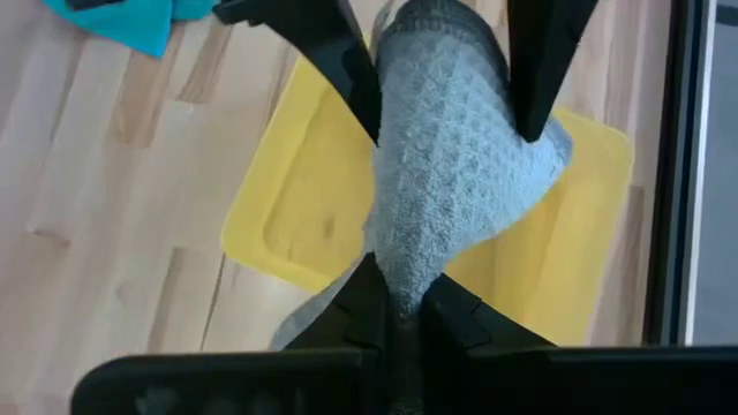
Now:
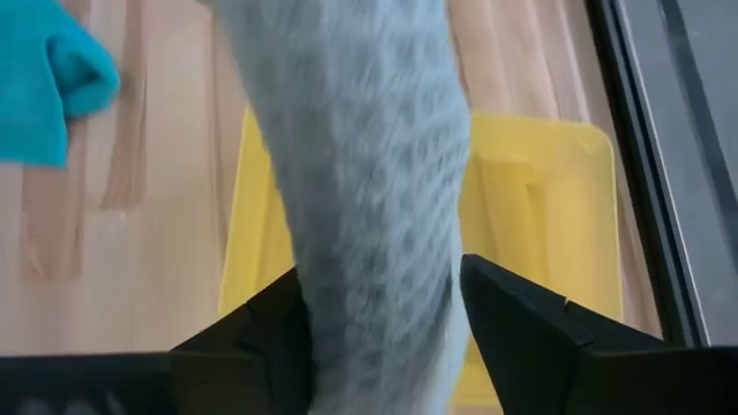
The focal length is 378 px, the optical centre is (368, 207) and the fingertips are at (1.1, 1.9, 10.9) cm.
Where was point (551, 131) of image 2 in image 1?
[589, 132]
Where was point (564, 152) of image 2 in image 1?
[593, 156]
